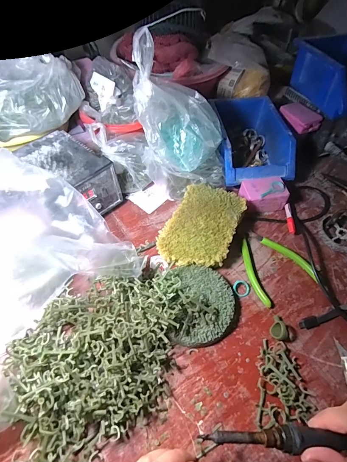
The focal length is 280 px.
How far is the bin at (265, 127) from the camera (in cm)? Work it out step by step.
Edges: (239, 99), (239, 185)
Physical span: about 16.0 cm
Apparent span = 185 - 99 = 86 px
Distance from the camera = focal length * physical span / apparent span = 280 * 16.0 / 86 = 52.1 cm
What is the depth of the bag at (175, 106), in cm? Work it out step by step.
Edges: (147, 27), (175, 200)
Physical span: about 26.1 cm
Apparent span = sqrt((175 - 147)^2 + (200 - 27)^2) = 175 px
Distance from the camera = focal length * physical span / apparent span = 280 * 26.1 / 175 = 41.8 cm
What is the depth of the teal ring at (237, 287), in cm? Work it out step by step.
Edges: (232, 289), (250, 289)
Physical span: about 2.5 cm
Apparent span = 250 - 232 = 18 px
Distance from the camera = focal length * physical span / apparent span = 280 * 2.5 / 18 = 38.9 cm
